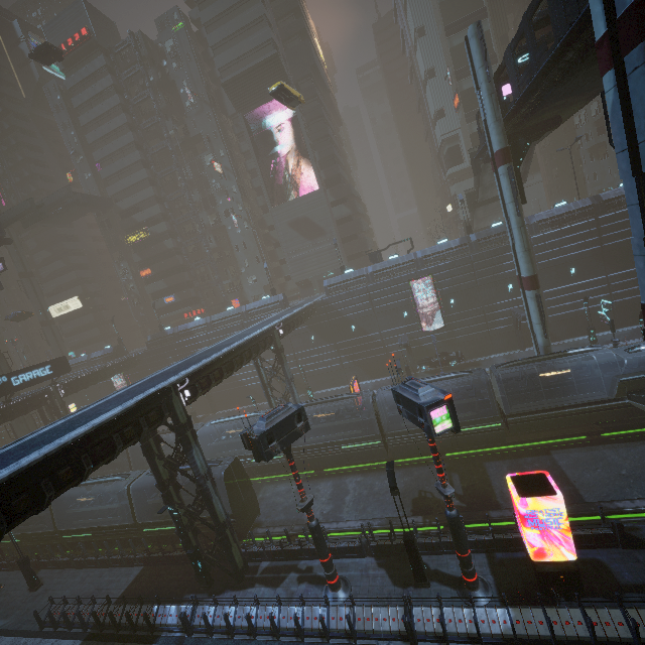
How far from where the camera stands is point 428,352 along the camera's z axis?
39.6 m

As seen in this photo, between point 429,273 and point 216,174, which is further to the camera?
point 216,174

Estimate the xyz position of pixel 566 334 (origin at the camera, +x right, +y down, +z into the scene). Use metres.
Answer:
(26.88, 1.27, 35.47)

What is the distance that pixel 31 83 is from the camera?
62438mm

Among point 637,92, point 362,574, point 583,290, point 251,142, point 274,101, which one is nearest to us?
point 637,92

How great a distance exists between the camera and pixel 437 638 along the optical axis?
12.4 m

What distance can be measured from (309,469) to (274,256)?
38.3m

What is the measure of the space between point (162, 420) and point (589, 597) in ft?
59.7

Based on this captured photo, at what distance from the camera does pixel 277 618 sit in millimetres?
14758

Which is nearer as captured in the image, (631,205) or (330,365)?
(631,205)

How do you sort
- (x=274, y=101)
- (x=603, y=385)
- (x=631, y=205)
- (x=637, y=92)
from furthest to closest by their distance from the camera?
1. (x=274, y=101)
2. (x=603, y=385)
3. (x=631, y=205)
4. (x=637, y=92)

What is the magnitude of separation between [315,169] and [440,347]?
31726 mm

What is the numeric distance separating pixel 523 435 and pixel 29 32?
337 ft

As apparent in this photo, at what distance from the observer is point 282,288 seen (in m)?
57.2

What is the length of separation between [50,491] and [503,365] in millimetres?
24347

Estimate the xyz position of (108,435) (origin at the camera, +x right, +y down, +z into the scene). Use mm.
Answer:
(-8596, 4551, 12945)

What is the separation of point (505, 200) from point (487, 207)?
19262 millimetres

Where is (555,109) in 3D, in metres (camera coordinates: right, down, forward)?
(14.73, -13.46, 20.36)

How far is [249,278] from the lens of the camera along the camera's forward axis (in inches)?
2240

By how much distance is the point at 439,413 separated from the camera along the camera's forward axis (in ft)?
37.5

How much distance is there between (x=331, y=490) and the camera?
24828mm

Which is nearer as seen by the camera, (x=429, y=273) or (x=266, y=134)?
(x=429, y=273)

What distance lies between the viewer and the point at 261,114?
64812 mm
